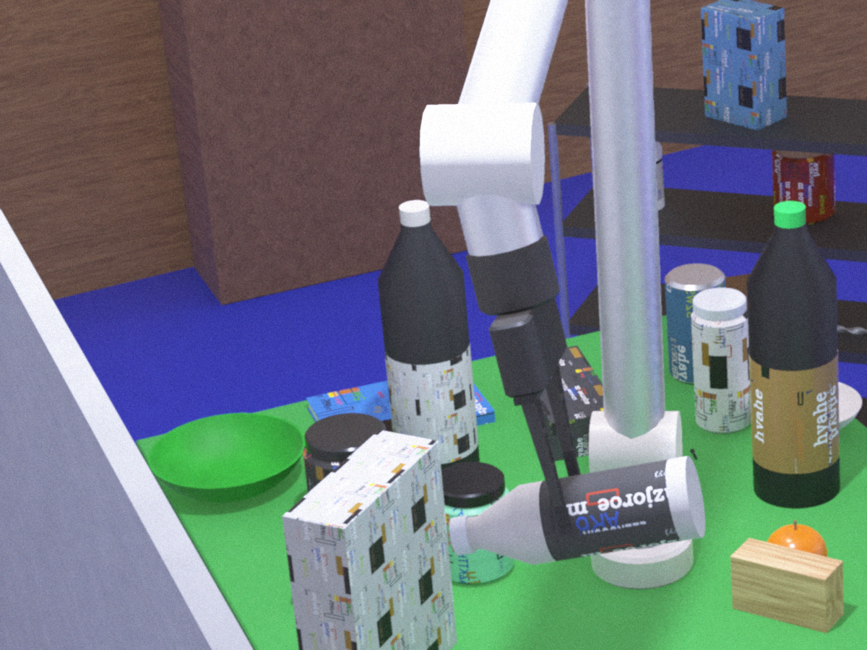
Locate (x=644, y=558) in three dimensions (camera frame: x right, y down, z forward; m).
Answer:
(0.202, 0.223, 2.416)

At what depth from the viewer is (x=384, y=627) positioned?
2.24m

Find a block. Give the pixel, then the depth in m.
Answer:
(787, 585), 2.337 m

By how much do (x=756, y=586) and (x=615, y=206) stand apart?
38.0cm

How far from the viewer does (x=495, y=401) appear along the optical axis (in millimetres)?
2816

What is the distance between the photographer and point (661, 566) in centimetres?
241.9

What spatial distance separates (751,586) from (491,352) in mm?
2498

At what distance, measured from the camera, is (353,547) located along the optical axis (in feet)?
7.12

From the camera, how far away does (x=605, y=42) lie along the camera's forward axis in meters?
2.26

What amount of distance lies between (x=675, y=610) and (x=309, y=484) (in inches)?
15.86

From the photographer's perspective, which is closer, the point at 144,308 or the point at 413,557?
the point at 413,557

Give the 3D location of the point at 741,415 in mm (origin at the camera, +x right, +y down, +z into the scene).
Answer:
(328, 96, 2690)

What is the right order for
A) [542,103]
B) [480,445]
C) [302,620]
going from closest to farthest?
[302,620] < [480,445] < [542,103]

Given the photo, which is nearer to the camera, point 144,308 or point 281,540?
point 281,540

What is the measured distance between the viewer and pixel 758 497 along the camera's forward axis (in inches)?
101.29

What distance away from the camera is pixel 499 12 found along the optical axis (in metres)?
1.95

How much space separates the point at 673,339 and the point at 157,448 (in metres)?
0.58

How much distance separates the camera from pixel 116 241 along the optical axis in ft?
17.23

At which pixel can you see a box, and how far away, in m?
[373,552], 2.205 m
